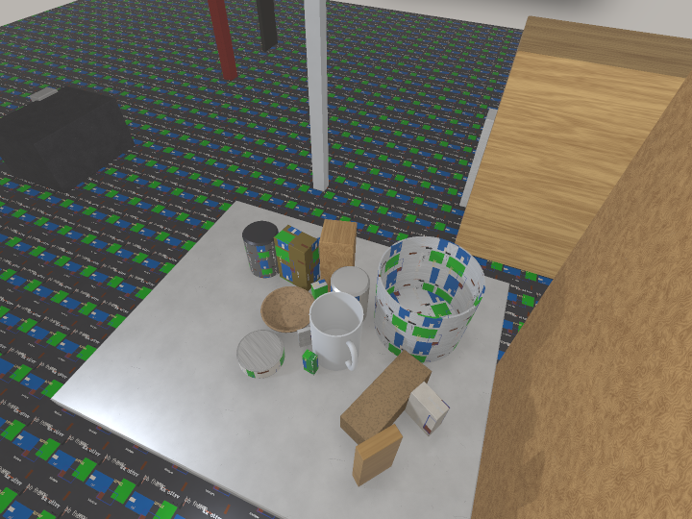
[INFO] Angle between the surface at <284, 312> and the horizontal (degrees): 0 degrees
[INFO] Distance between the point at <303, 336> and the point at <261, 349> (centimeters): 8 centimetres
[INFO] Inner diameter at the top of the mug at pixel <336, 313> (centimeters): 9 centimetres
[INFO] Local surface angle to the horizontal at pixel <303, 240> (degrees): 0 degrees
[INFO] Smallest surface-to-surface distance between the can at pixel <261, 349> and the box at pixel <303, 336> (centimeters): 3 centimetres
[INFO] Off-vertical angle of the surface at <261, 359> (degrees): 90 degrees
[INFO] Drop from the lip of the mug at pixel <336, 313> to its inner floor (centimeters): 12 centimetres
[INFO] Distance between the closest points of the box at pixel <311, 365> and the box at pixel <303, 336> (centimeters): 4 centimetres
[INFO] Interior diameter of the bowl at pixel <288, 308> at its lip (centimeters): 10 centimetres
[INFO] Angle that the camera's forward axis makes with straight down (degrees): 42 degrees
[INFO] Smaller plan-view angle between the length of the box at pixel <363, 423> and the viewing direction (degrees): 42 degrees
